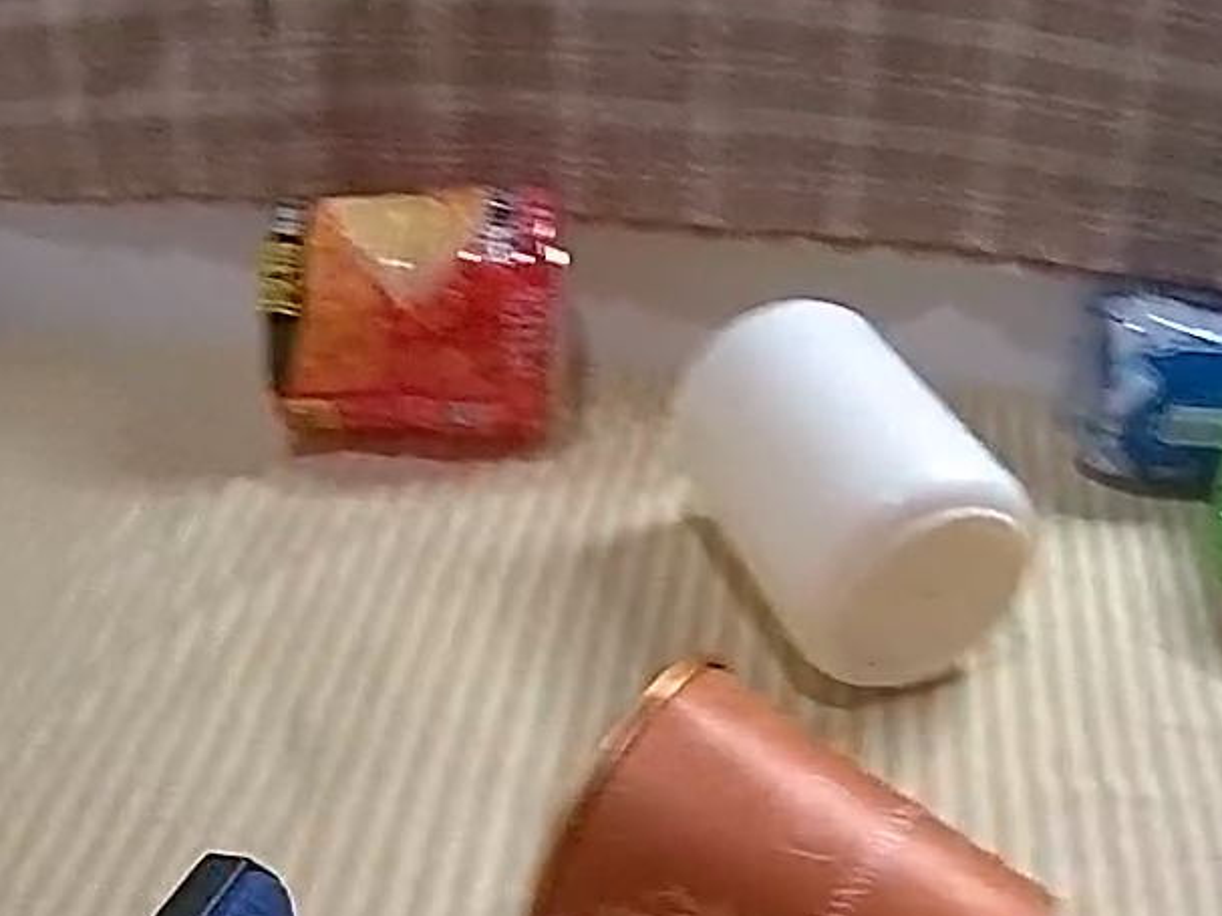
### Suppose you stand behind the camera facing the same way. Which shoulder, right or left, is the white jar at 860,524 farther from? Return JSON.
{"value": "left"}

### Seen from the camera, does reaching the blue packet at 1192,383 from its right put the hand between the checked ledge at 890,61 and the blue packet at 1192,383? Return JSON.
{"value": "no"}

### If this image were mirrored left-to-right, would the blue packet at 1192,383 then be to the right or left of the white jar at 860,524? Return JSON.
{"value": "left"}

